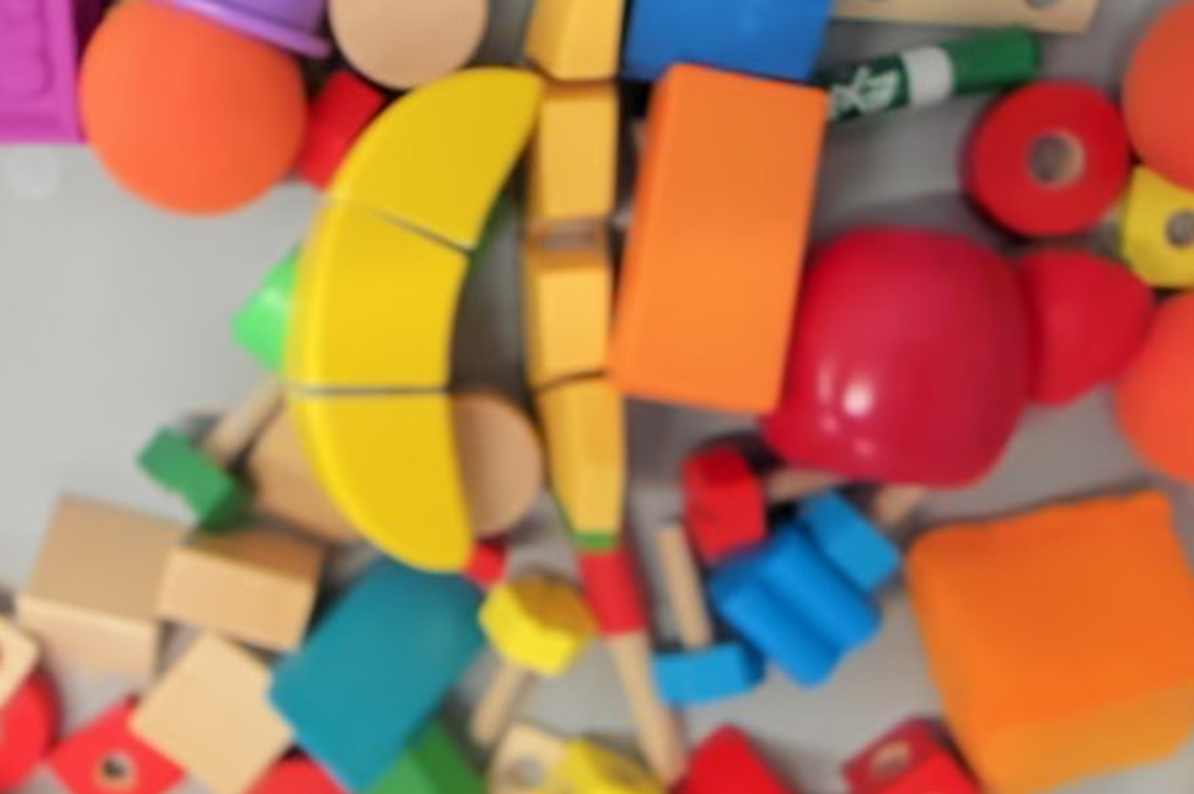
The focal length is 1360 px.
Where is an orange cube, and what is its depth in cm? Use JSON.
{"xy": [1071, 634], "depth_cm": 42.9}
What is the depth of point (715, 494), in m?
0.42
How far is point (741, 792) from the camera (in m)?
0.45
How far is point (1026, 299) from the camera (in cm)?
41.0
